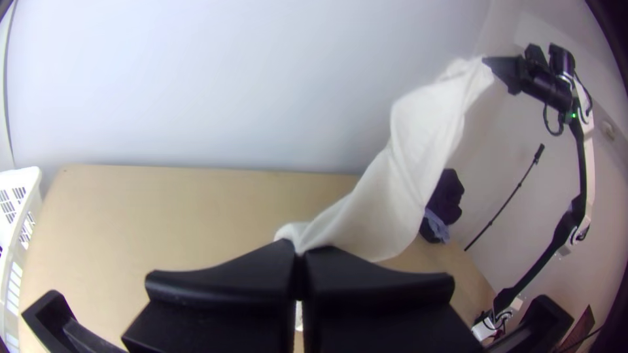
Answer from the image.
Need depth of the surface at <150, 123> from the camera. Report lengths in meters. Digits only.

0.499

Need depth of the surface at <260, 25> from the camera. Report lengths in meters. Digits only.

0.464

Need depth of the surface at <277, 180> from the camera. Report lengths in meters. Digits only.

0.612

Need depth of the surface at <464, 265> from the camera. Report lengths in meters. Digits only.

0.580

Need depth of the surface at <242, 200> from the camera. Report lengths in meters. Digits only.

0.499

